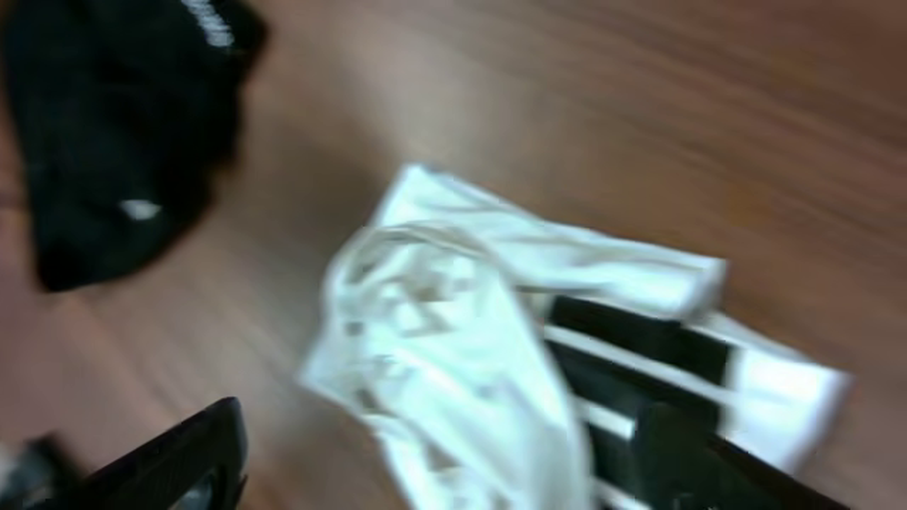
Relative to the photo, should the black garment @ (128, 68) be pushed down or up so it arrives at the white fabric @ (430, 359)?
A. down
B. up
A. down

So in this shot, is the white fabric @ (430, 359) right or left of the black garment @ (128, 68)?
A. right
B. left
A. right

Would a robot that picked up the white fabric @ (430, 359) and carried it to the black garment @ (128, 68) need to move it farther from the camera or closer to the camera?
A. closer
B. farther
B. farther

